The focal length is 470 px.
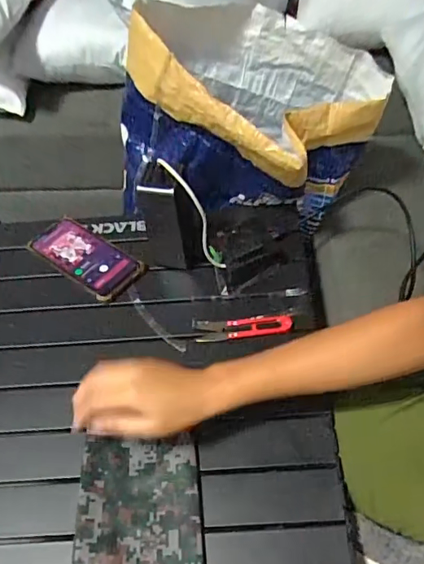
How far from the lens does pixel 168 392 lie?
0.431m

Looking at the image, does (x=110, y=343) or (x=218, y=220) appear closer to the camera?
(x=110, y=343)

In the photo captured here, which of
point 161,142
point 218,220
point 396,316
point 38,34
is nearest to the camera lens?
point 396,316

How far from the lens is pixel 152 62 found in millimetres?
617

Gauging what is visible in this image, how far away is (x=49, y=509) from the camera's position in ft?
1.495

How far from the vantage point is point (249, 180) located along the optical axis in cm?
70.1

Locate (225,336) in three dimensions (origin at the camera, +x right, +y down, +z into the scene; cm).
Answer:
(1.6, 6.9, 57.9)

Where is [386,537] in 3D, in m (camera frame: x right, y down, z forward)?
(0.180, 0.262, 0.441)

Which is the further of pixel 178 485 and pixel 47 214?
pixel 47 214

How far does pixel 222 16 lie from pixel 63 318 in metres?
0.435

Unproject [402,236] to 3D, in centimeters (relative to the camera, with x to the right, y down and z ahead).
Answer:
(29.3, -6.4, 74.3)

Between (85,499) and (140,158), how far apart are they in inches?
18.38

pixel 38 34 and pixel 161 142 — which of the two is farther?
pixel 38 34

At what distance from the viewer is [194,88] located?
0.597m

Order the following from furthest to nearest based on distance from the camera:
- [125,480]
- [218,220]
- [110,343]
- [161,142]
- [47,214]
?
[47,214] > [218,220] > [161,142] > [110,343] > [125,480]

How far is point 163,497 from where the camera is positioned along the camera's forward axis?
0.449m

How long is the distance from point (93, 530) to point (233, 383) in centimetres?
19.9

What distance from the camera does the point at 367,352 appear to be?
16.45 inches

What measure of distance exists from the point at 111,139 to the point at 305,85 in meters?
0.406

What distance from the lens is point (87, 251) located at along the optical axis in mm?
687

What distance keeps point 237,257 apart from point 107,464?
29.9 centimetres

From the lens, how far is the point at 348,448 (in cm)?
49.2

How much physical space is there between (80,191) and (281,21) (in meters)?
0.588
